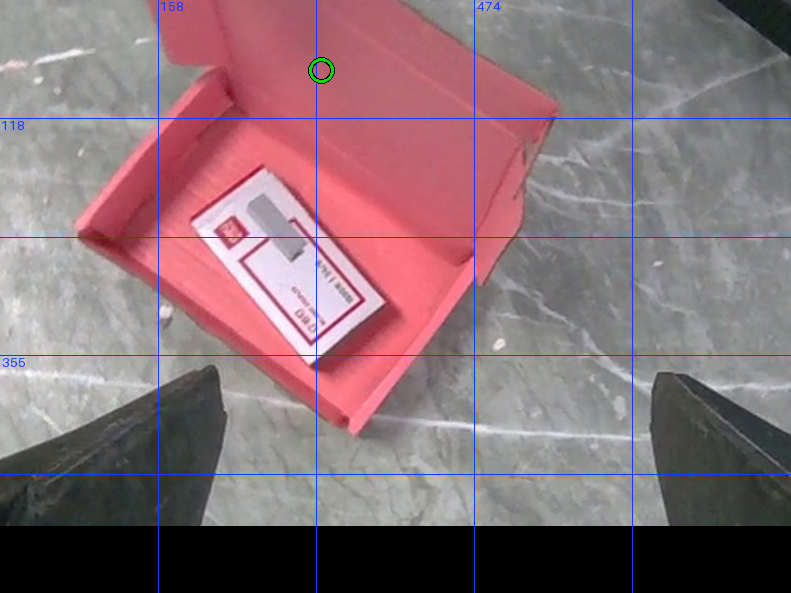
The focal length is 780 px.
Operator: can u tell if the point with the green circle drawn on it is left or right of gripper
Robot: left
